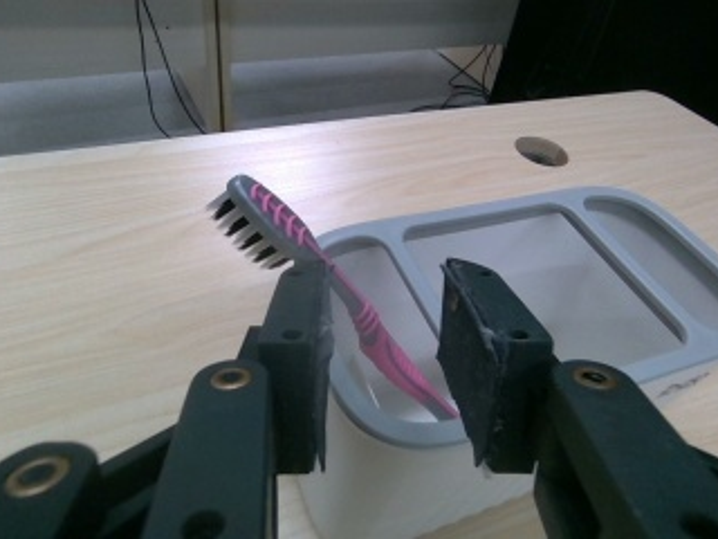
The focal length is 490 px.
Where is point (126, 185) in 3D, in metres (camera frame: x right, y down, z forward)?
(-0.160, -0.058, 0.327)

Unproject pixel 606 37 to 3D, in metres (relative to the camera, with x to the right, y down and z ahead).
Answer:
(0.633, -0.595, 1.262)

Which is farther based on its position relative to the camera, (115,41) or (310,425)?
(115,41)

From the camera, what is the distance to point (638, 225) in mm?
195

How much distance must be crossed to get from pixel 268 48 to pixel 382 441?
147.0cm

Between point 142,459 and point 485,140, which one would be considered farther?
point 485,140

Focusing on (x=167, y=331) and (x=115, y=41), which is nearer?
(x=167, y=331)

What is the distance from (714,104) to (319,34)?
1.023 metres

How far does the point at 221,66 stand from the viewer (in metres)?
1.351

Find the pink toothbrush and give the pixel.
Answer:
(335, 288)

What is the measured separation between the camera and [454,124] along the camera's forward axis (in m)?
0.458

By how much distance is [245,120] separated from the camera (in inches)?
62.54

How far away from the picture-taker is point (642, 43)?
3.950 feet

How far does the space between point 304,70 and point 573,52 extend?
0.947m

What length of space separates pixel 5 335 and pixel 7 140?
1407 millimetres

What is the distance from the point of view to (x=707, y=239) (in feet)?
1.273

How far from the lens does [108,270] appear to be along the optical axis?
0.895 ft

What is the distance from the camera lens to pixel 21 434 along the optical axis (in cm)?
20.4
